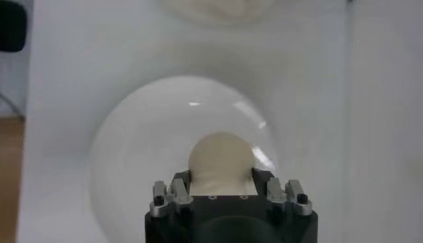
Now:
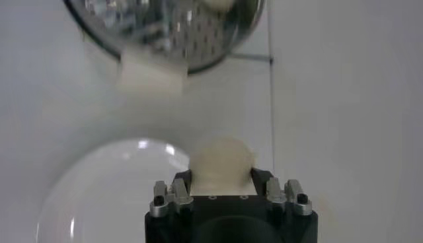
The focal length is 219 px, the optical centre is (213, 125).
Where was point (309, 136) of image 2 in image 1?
[409, 83]
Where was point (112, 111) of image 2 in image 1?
[166, 44]
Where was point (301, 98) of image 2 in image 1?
[399, 35]
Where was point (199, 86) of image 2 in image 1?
[264, 22]
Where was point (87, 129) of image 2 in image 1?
[138, 62]
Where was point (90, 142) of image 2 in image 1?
[142, 77]
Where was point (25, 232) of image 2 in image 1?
[75, 169]
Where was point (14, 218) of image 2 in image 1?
[64, 153]
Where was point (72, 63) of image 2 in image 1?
out of view
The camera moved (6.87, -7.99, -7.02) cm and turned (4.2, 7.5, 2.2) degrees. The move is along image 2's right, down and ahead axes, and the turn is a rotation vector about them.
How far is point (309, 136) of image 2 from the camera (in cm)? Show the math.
Same point in image 1: (409, 83)
Lens distortion: small
With the camera's turn undone = (409, 83) rotated by (-4.2, -7.5, -2.2) degrees = (360, 97)
Parallax in x = 360 - 309 = 51 px
Pixels from centre = 360 - 213 = 147 px
Depth = (focal length * move right - pixels from centre * move ahead) / parallax = (219 * 6.87 - 147 * (-7.02)) / 51 = (1504.53 - (-1031.94)) / 51 = 2536.47 / 51 = 49.7 cm
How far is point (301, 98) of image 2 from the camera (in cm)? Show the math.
Same point in image 1: (399, 35)
Lens distortion: small
With the camera's turn undone = (399, 35) rotated by (-4.2, -7.5, -2.2) degrees = (348, 55)
Parallax in x = 348 - 301 = 47 px
Pixels from centre = 348 - 213 = 135 px
Depth = (focal length * move right - pixels from centre * move ahead) / parallax = (219 * 6.87 - 135 * (-7.02)) / 47 = (1504.53 - (-947.7)) / 47 = 2452.23 / 47 = 52.2 cm
